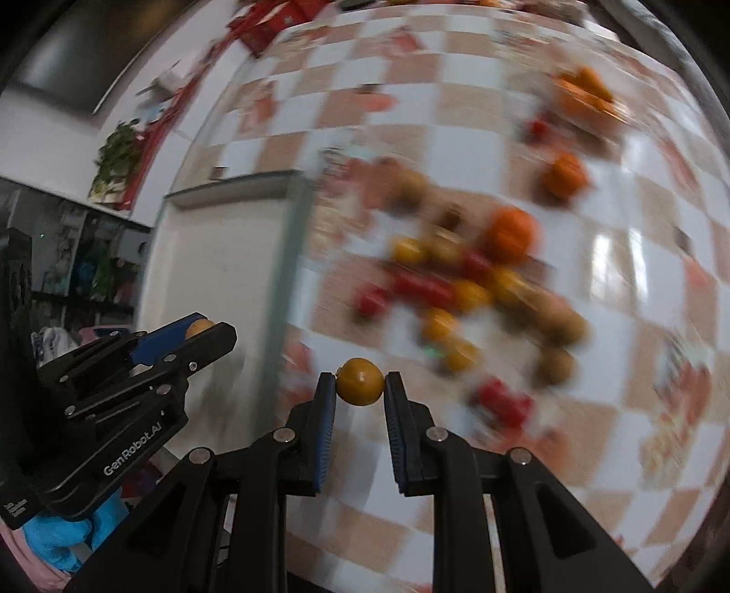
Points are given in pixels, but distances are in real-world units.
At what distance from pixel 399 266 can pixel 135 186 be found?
1529mm

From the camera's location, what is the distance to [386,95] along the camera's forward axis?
0.220 meters

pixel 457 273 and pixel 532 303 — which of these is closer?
pixel 532 303

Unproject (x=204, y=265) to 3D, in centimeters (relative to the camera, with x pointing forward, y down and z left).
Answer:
(26.1, -4.8, 16.2)

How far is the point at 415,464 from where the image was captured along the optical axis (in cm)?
6.6

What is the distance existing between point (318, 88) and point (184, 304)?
0.968 feet

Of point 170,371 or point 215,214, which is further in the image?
point 215,214

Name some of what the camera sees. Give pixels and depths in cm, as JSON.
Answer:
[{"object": "yellow tomato", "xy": [361, 381], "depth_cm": 11.2}]

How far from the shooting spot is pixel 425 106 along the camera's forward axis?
204 mm

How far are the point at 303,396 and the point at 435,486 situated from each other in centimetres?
16.4

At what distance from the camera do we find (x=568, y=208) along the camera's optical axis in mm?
154

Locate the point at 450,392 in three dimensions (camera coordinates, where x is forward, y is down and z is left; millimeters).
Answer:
(173, 54, -60)

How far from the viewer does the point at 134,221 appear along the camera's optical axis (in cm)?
104.8

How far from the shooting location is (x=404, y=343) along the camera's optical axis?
0.189 m

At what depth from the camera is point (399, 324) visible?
19.2cm

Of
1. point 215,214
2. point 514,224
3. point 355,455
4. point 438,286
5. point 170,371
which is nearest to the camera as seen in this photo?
point 170,371

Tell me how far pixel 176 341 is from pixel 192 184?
0.863ft

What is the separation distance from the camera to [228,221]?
257 mm
